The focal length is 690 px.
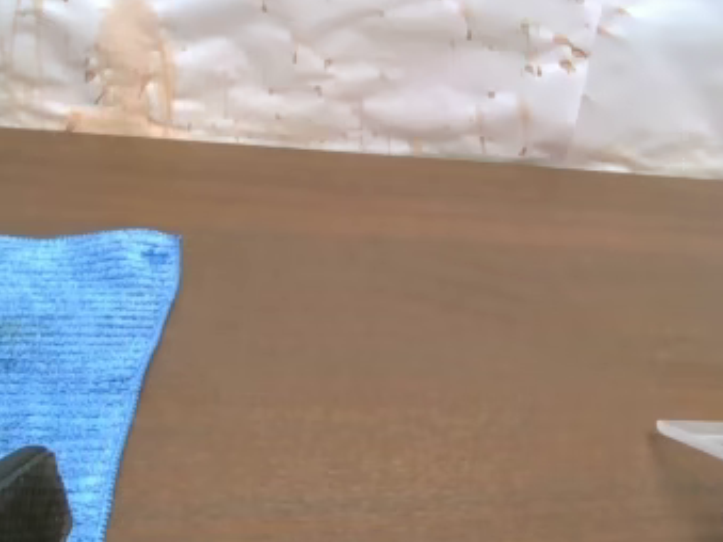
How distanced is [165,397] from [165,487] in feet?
0.177

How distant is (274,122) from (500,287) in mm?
263

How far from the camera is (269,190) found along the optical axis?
0.538 meters

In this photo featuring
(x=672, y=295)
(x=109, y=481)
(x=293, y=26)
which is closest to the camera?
(x=109, y=481)

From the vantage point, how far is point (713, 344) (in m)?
0.431

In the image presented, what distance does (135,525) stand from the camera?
0.931ft

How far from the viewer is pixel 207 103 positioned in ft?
1.939

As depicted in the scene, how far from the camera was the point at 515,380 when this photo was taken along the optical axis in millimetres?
382

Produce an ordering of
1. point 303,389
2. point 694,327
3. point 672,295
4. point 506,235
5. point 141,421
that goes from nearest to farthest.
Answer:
1. point 141,421
2. point 303,389
3. point 694,327
4. point 672,295
5. point 506,235

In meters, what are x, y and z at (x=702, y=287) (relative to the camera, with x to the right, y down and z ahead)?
(0.245, 0.011, 0.488)

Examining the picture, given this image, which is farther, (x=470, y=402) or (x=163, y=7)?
(x=163, y=7)

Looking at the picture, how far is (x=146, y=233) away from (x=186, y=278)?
0.143 feet

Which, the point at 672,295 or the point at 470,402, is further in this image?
the point at 672,295

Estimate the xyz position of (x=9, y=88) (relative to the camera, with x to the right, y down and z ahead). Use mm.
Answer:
(-291, -152, 572)

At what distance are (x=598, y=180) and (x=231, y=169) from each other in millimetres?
328

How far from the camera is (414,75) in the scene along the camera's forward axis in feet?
1.937

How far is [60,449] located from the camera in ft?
1.011

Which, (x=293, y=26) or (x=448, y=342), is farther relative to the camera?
(x=293, y=26)

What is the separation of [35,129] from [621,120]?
20.46 inches

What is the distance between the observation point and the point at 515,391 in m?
0.375

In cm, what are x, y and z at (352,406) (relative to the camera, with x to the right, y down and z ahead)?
(-0.4, 6.8, 35.3)

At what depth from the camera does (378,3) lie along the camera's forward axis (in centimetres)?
55.7

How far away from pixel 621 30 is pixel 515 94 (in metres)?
0.106
